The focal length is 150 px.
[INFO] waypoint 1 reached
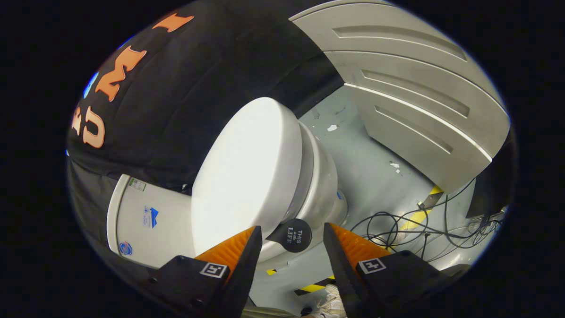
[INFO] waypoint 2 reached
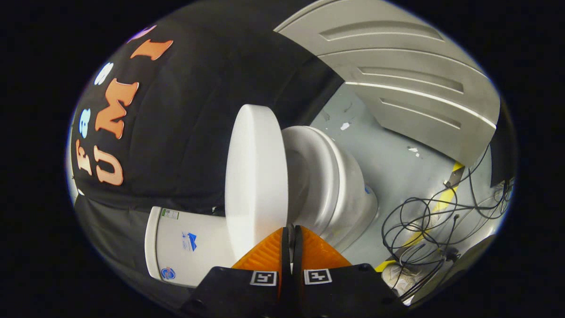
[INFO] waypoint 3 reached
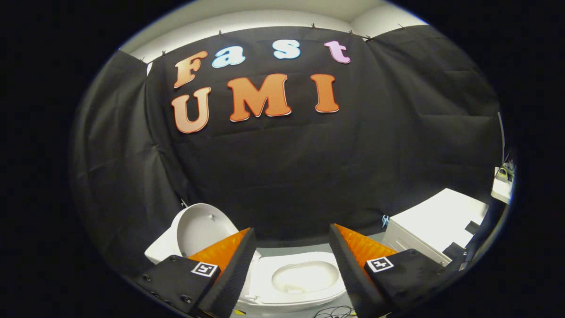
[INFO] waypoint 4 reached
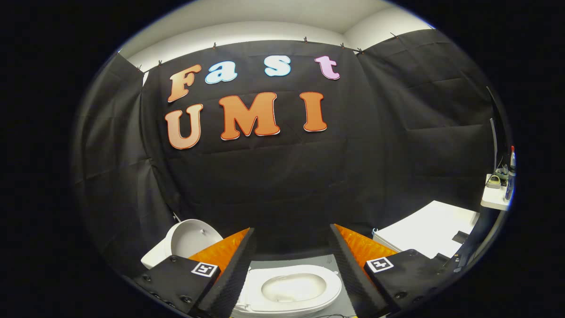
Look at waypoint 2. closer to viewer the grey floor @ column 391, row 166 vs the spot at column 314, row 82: grey floor @ column 391, row 166
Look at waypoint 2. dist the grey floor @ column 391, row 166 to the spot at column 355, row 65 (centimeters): 44
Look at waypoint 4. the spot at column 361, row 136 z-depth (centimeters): 108
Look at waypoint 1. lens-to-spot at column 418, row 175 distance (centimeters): 38
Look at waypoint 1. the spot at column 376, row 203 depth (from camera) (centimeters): 44
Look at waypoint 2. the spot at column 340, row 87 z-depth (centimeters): 87
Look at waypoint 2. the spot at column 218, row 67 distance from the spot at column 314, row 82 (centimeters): 62
